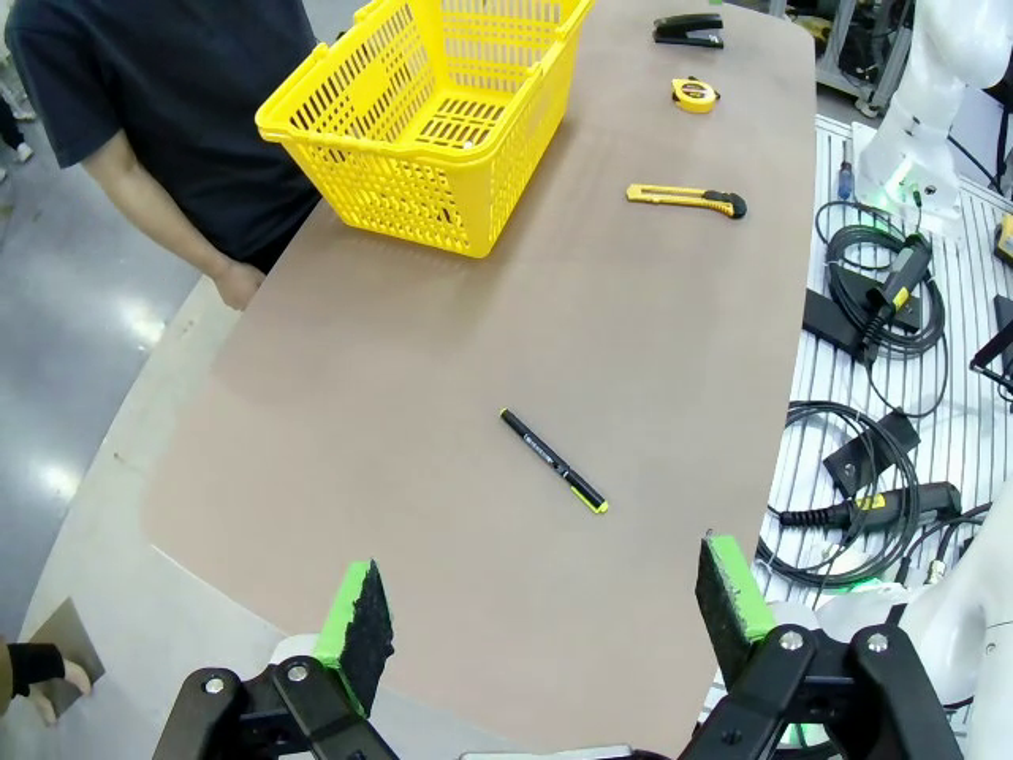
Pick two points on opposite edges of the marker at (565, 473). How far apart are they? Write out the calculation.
True size ≈ 13.2 cm
Endpoints: (502, 410), (603, 511)
Size in the image = √((603 − 502)² + (511 − 410)²) = 143 px
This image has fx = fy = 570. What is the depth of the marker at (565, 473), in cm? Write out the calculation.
Depth = focal length × true size ÷ size in the image = 570 × 13.2 ÷ 143 = 52.6 cm
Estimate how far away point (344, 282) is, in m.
0.625
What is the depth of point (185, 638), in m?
1.272
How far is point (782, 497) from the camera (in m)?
0.624
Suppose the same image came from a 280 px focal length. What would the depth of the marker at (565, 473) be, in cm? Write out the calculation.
Depth = focal length × true size ÷ size in the image = 280 × 13.2 ÷ 143 = 25.8 cm
